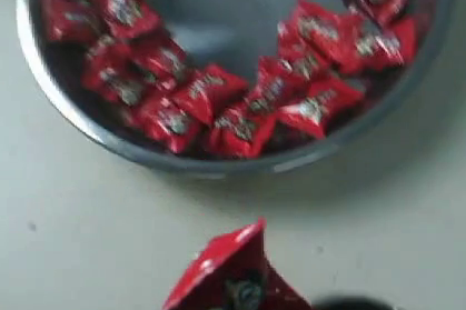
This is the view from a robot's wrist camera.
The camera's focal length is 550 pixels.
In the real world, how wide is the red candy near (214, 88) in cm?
3.3 cm wide.
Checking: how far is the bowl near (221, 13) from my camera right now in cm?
Roughly 33.1 cm from the viewpoint.
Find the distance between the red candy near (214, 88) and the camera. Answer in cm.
The depth is 30.2 cm.
